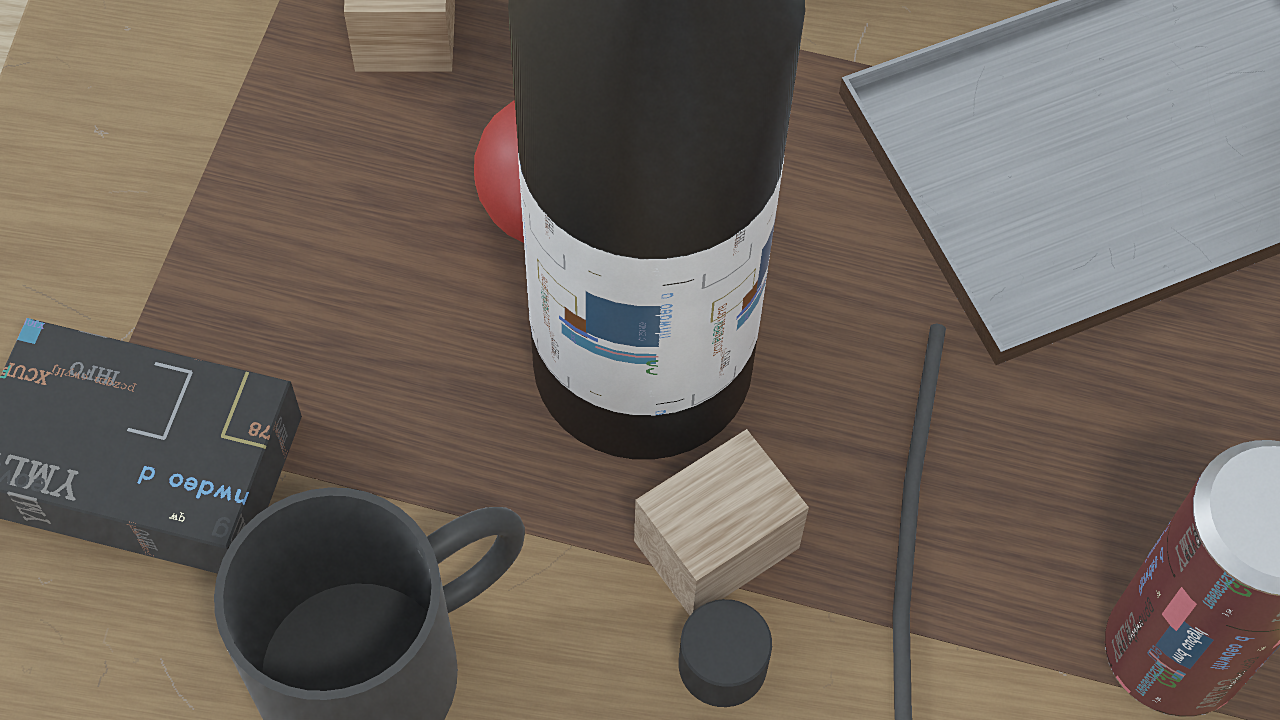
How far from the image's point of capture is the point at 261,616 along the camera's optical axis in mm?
712

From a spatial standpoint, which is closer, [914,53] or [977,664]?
[977,664]

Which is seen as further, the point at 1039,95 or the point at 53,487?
the point at 1039,95

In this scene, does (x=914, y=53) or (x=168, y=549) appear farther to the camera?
(x=914, y=53)

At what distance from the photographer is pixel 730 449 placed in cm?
73.2

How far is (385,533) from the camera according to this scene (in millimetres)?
691

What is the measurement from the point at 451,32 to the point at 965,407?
0.27 metres

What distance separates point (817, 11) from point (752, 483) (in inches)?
9.88

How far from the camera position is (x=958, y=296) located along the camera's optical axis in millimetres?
806

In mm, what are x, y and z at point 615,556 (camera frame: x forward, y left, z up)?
(755, 9, -75)

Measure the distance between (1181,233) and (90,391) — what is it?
1.450 ft

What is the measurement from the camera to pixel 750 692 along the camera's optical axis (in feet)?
2.37

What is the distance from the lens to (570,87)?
1.863ft

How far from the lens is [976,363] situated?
2.607 feet

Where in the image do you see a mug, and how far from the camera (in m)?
[351,605], 0.740 m

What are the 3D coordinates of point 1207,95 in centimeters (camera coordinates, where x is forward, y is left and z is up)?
(85.3, -24.4, 11.4)

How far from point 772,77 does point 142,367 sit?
301 millimetres

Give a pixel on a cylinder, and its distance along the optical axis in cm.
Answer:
(724, 653), 71.1 cm

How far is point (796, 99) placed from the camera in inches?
33.54
